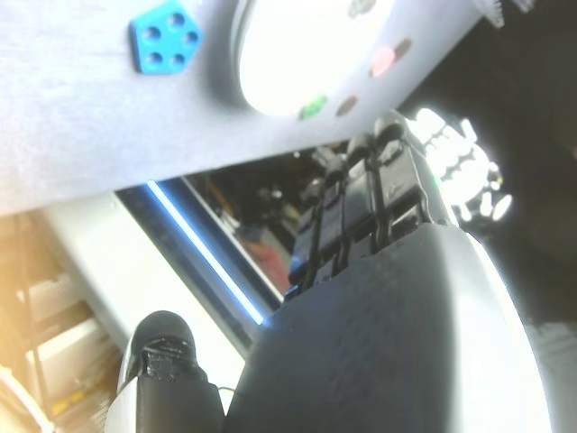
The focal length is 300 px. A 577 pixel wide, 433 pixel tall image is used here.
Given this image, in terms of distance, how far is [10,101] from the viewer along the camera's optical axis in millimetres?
163

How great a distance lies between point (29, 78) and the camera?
0.161 m

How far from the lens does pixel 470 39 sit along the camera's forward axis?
2.194ft

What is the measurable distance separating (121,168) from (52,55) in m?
0.124

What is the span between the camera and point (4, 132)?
174 millimetres

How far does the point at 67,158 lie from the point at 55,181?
26mm

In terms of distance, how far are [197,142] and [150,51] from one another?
133 millimetres

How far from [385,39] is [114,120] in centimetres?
37.5

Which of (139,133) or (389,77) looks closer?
(139,133)

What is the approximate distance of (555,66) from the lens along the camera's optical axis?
1.953 feet

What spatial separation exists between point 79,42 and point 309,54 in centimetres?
20.8

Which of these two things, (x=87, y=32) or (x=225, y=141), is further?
(x=225, y=141)

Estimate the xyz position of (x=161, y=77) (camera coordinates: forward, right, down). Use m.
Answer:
(0.222, -0.110, -0.116)

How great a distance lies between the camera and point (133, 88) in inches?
8.41

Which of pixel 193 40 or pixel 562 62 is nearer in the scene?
pixel 193 40

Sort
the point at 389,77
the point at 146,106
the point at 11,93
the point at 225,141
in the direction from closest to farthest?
the point at 11,93, the point at 146,106, the point at 225,141, the point at 389,77

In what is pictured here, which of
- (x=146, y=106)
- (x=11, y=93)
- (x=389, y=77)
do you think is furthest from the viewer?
(x=389, y=77)

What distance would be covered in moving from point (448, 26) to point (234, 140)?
0.480m

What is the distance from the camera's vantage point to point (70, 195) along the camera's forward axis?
10.06 inches

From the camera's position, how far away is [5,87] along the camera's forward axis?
0.512 feet

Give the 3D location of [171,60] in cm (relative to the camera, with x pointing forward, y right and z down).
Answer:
(21.2, -9.8, -12.2)

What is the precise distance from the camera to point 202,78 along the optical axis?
0.250 m

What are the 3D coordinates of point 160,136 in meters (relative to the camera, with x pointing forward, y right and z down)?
(0.273, -0.137, -0.087)
